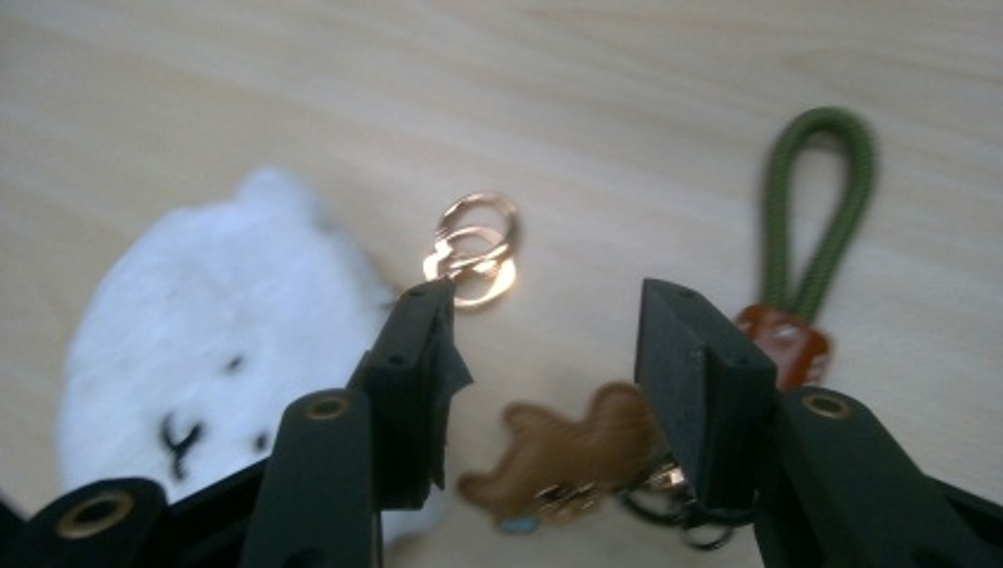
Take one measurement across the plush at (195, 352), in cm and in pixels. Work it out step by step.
Actual span ≈ 12.6 cm
Edge pixels: (59, 477), (335, 225)
Apparent span = √((335 − 59)² + (477 − 225)²) = 374 px
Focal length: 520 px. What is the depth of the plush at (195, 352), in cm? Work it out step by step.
Depth = focal length × actual span ÷ apparent span = 520 × 12.6 ÷ 374 = 17.5 cm
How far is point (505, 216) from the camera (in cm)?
18.1
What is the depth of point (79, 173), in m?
0.236
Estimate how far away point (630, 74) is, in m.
0.186
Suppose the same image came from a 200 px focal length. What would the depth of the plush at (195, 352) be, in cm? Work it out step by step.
Depth = focal length × actual span ÷ apparent span = 200 × 12.6 ÷ 374 = 6.7 cm
